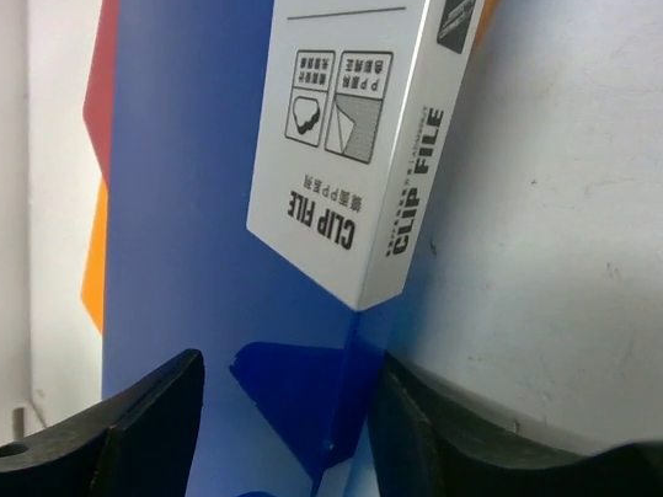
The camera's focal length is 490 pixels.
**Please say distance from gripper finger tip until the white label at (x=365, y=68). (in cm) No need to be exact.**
9 cm

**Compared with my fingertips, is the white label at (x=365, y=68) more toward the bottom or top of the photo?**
top

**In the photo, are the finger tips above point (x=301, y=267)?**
no

